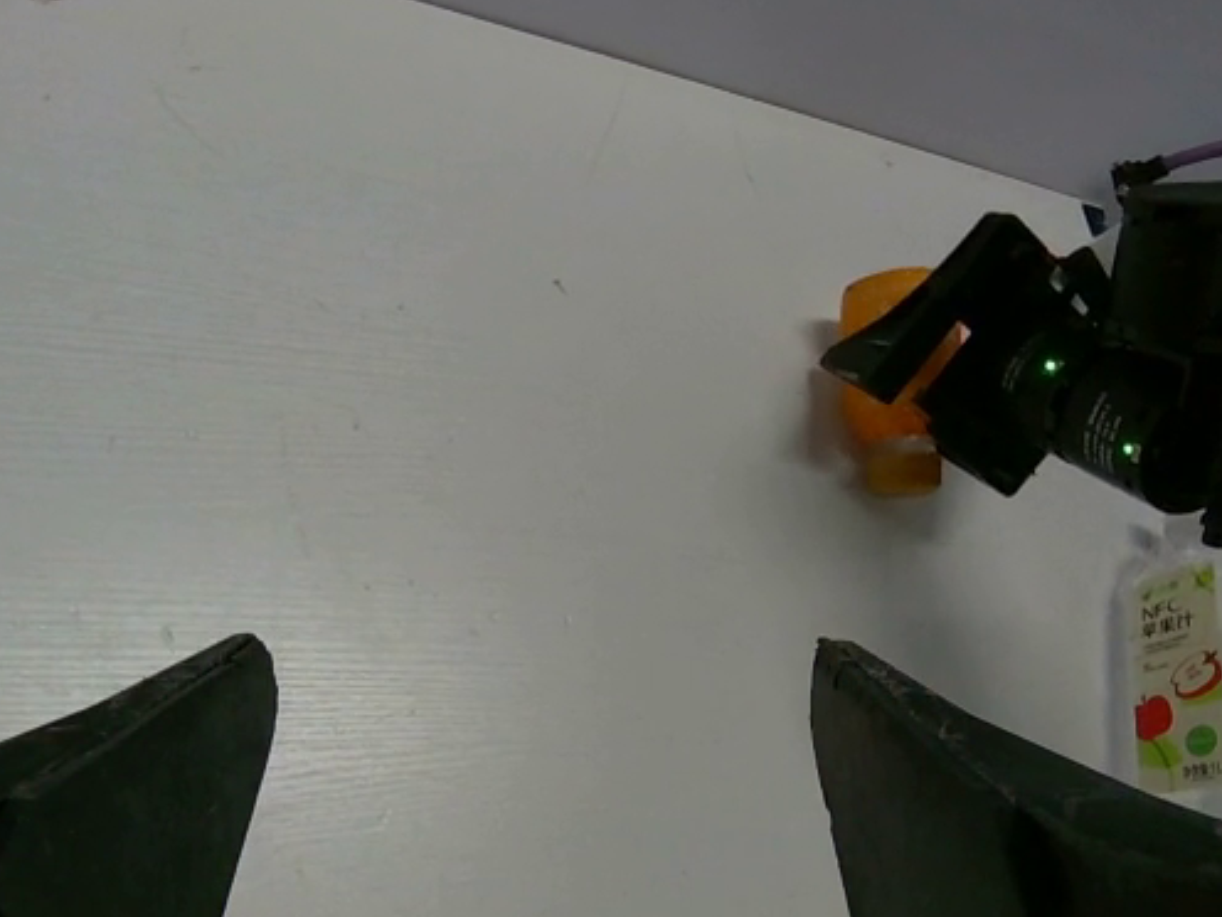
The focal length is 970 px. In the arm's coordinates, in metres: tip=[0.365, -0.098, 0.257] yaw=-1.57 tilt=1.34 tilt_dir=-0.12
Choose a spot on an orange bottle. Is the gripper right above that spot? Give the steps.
Orange bottle: pixel (890, 432)
Where the gripper would land: (263, 847)
Gap right in the picture: about 0.284 m
Gap up in the picture: about 0.221 m
Picture right, in the arm's axes = (cos(yaw), sin(yaw)) = (cos(-1.57), sin(-1.57)) = (0.001, -1.000)
Picture up, in the arm's axes = (-sin(yaw), cos(yaw)) = (1.000, 0.001)
Move = gap right * picture right + gap up * picture up = 0.284 * (0.001, -1.000) + 0.221 * (1.000, 0.001) = (0.221, -0.284) m
New position = tip + move = (0.365, -0.098) + (0.221, -0.284) = (0.586, -0.382) m
Distance to move = sqrt(0.221^2 + (-0.284)^2) = 0.360 m
Lined up (within 0.02 m)? 0.360 >= 0.02, so no
